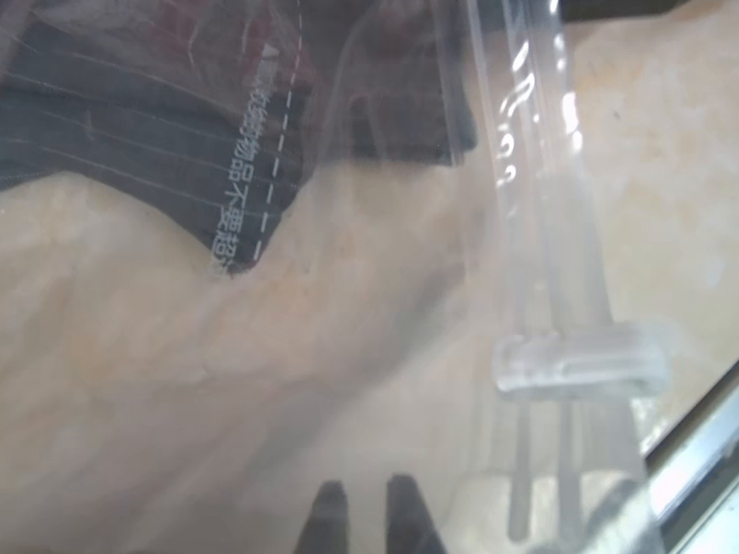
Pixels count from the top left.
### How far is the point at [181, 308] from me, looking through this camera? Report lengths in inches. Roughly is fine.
6 inches

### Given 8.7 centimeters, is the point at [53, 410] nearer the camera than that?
no

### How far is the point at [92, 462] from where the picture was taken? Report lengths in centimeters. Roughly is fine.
15 centimeters

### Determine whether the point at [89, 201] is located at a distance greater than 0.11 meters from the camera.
yes

